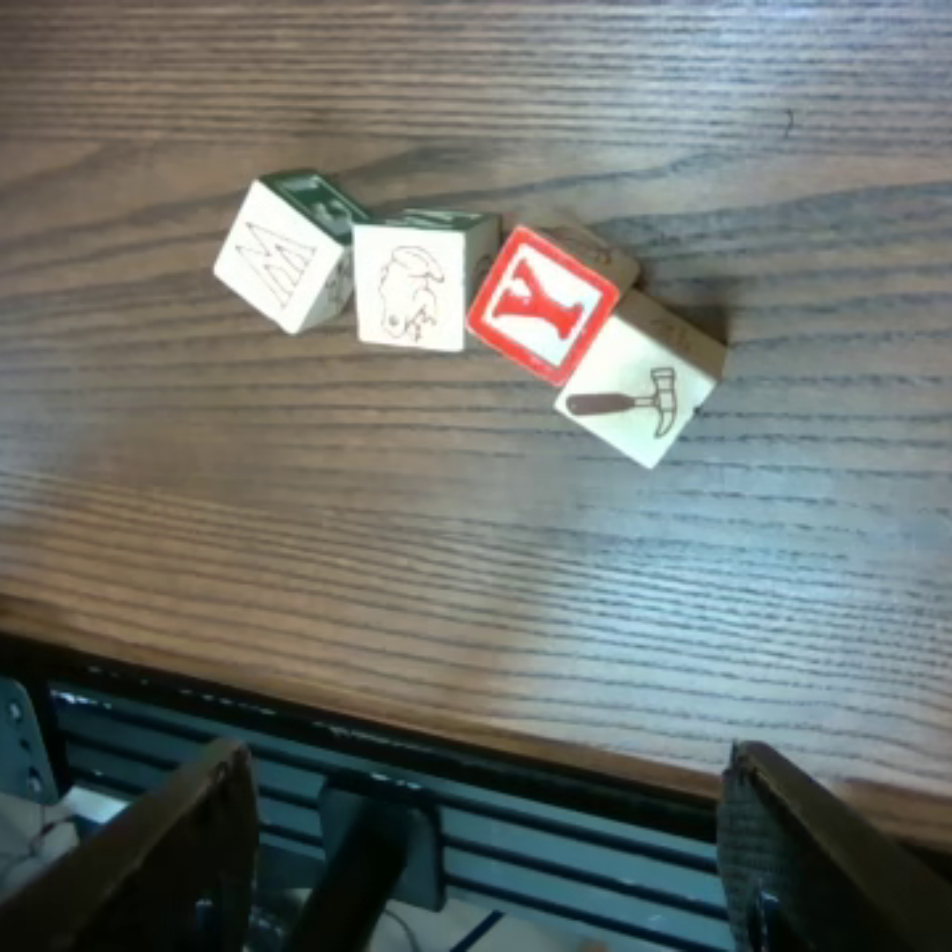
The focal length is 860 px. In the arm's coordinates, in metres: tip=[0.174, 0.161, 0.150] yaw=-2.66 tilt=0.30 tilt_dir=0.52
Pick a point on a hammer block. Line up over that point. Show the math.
Hammer block: at (654, 366)
Spot straight below the gripper: (649, 397)
Error right in the picture ≈ 0.001 m
Error up in the picture ≈ 0.008 m
Picture right, in the arm's axes = (cos(yaw), sin(yaw)) = (cos(-2.66), sin(-2.66)) = (-0.886, -0.463)
Picture up, in the arm's axes = (-sin(yaw), cos(yaw)) = (0.463, -0.886)
Move = error right × picture right + error up × picture up = 0.001 × (-0.886, -0.463) + 0.008 × (0.463, -0.886) = (0.003, -0.008) m
Target = tip + move = (0.174, 0.161) + (0.003, -0.008) = (0.177, 0.153) m
Distance to move = √(0.003² + (-0.008)²) = 0.009 m
Lined up before the move (within 0.02 m)? 0.009 < 0.02, so yes
